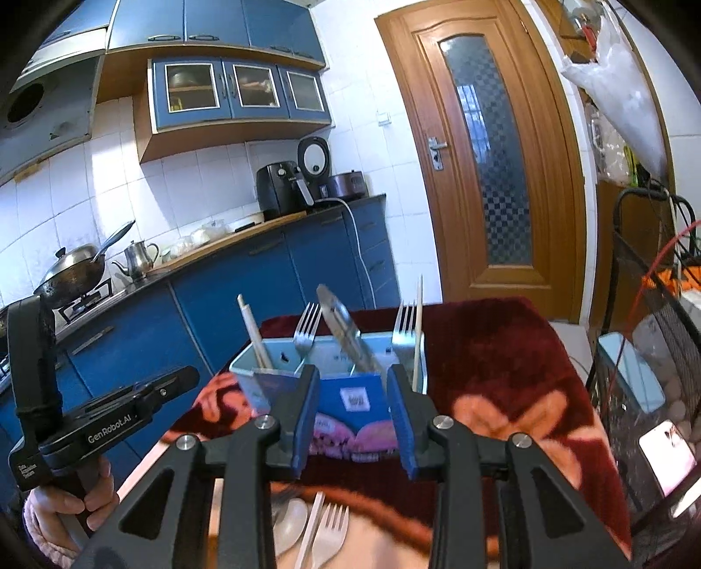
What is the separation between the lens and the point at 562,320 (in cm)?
117.2

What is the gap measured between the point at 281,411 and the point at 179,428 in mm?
377

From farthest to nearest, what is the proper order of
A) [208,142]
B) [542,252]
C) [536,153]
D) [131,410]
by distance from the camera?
[542,252] > [208,142] > [536,153] > [131,410]

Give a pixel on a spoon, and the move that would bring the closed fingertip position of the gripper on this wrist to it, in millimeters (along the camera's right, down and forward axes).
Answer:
[289,525], offset (-56, 162, 45)

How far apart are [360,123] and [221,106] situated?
0.83 meters

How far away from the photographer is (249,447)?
0.07 m

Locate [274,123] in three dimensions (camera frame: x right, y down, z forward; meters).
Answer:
(-0.395, -0.922, 1.109)

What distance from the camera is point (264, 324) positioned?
61.1 centimetres

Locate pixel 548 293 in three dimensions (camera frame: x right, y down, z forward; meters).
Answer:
(1.067, -0.058, 1.168)

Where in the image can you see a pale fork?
[329, 536]

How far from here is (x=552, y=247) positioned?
1064 mm

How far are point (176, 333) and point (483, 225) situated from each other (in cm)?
141.6

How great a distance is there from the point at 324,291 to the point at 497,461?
0.699 feet

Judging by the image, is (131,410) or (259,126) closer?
(131,410)

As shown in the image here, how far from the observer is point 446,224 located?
134.2 centimetres

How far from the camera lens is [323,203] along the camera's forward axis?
128.0 centimetres

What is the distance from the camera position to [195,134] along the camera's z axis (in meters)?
0.85

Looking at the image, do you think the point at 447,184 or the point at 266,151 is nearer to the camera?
the point at 447,184

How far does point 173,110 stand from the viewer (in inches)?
26.23
